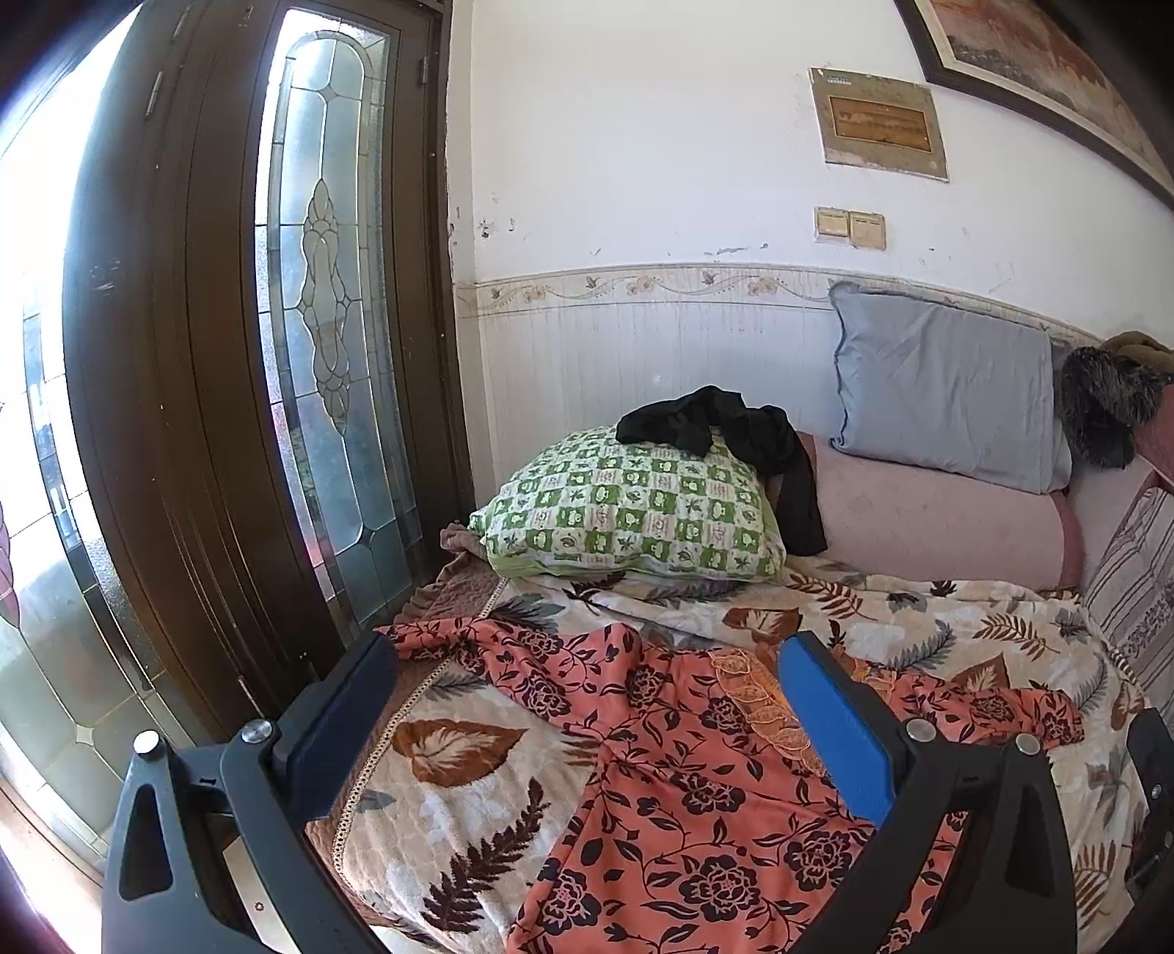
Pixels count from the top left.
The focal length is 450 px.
Input: In this photo, with respect to the green checked pillow located at (596, 501), does the pink cushion located at (907, 521) appear left or right?
Output: right
Input: Is the pink cushion located at (907, 521) sitting left or right of the orange floral garment located at (703, 839) in the photo?
Output: right
Input: In the image, does the orange floral garment located at (703, 839) appear up or down from the pink cushion located at (907, 521)?
Output: down
Input: If the robot picked up the green checked pillow located at (596, 501) and set it down at the orange floral garment located at (703, 839), would the object move farther from the camera or closer to the camera?
Output: closer
Input: In the image, should the orange floral garment located at (703, 839) move up or down to reach the green checked pillow located at (596, 501)?
Output: up
